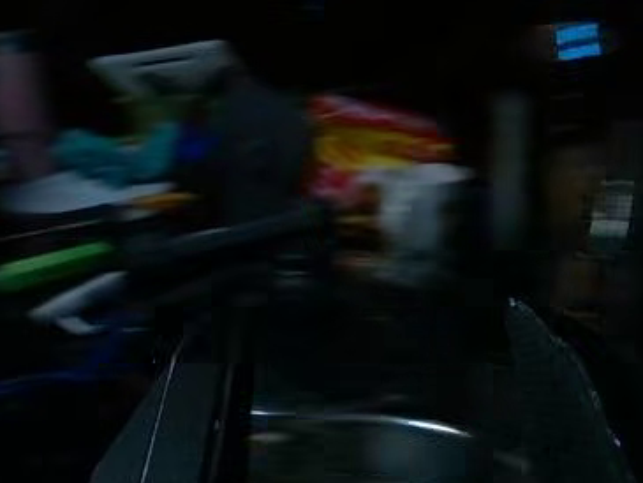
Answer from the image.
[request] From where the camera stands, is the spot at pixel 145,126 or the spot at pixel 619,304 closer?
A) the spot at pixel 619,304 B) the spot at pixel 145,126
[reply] A
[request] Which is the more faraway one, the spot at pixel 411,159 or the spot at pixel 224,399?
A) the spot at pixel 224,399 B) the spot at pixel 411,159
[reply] B
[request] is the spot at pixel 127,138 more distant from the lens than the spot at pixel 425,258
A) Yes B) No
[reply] A
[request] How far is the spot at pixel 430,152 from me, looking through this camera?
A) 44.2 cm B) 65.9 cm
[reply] B
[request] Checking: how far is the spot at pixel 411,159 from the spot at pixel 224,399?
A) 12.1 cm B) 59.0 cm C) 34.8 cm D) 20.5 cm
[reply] B
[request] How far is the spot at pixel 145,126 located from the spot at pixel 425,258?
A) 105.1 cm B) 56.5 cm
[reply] B
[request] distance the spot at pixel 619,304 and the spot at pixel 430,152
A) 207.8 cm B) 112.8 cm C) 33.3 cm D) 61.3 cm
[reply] C
